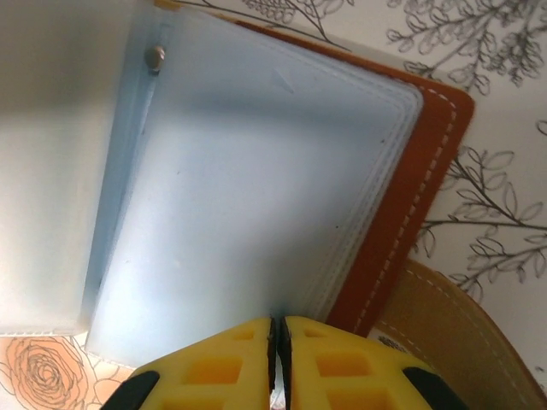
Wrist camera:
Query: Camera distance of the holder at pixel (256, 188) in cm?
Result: About 8.2 centimeters
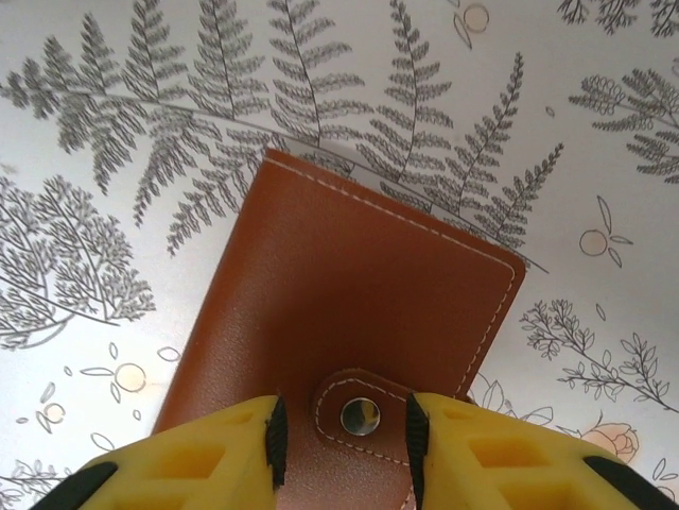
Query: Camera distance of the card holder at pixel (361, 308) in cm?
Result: About 10.4 centimeters
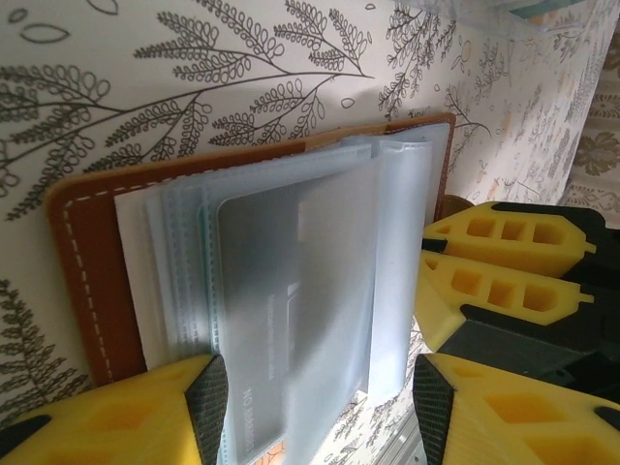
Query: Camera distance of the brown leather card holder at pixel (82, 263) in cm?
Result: About 6.8 centimeters
